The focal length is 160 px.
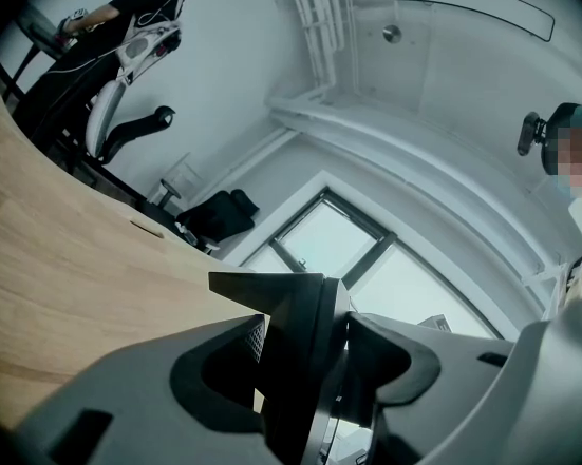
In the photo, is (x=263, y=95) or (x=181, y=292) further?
(x=263, y=95)

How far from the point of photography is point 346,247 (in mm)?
1520

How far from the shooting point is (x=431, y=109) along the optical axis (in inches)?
47.05

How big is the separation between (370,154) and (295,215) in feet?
3.255

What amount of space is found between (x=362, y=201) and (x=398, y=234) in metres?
0.463

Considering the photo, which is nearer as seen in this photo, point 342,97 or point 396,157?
point 396,157

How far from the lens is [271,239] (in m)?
1.775

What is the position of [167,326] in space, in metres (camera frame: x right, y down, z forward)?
(-0.234, 0.173, 0.234)

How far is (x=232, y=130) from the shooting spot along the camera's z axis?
1763mm

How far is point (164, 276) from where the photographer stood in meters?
0.323

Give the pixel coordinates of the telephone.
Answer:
[289,324]

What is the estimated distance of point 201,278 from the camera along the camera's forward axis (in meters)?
0.453

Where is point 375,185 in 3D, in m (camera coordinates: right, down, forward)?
(0.785, -0.452, 1.349)

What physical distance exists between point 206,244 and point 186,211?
2.041 ft

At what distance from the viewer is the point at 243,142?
1.951m

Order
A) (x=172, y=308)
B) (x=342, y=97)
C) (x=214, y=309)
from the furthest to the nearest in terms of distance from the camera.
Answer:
(x=342, y=97) → (x=214, y=309) → (x=172, y=308)

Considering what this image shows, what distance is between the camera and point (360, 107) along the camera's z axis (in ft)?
5.746

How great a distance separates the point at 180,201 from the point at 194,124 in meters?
0.873
